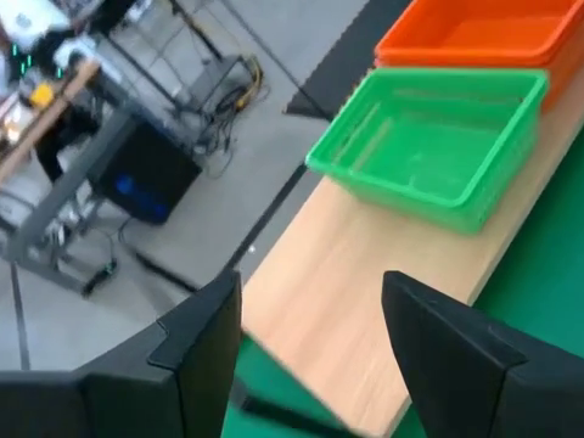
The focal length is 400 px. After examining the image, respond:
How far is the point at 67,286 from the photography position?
265.5 cm

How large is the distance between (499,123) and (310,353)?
0.780 ft

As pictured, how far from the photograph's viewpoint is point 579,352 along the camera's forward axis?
261 mm

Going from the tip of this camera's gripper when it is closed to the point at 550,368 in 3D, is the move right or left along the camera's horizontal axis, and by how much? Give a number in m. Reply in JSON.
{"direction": "right", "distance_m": 0.032}

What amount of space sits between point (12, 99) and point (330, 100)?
1.881 meters

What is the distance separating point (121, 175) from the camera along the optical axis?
2277 millimetres

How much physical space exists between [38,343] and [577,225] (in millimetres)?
3243

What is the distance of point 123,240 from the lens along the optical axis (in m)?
2.743

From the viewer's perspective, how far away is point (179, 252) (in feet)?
7.399

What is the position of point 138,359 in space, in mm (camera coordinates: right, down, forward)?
(-24, 22, 60)

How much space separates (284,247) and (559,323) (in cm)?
23.4

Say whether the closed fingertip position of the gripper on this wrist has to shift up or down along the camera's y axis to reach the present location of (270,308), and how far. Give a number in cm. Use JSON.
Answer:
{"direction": "down", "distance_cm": 6.4}

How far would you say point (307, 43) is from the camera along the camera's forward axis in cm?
271.5

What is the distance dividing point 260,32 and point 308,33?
67.7cm

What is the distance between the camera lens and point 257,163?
227.6 cm

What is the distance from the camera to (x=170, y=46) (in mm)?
3395

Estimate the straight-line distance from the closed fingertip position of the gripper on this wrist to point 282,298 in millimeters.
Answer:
264

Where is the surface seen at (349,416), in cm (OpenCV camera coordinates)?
(4.0, 13.8, 27.4)

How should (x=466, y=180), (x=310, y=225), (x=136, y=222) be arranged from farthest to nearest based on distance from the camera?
(x=136, y=222) > (x=310, y=225) > (x=466, y=180)

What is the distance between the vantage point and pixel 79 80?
2.250 m

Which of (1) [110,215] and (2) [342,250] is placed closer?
(2) [342,250]

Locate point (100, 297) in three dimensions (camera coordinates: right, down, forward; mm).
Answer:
(-1267, 518, 2533)

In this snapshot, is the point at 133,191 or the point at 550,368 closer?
the point at 550,368

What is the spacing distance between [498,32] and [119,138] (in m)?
2.258

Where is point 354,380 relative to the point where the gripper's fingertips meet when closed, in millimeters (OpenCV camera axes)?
(40, 97, 177)

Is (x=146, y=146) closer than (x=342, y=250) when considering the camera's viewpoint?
No

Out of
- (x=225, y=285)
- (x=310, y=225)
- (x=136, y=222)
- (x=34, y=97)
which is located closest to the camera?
(x=225, y=285)
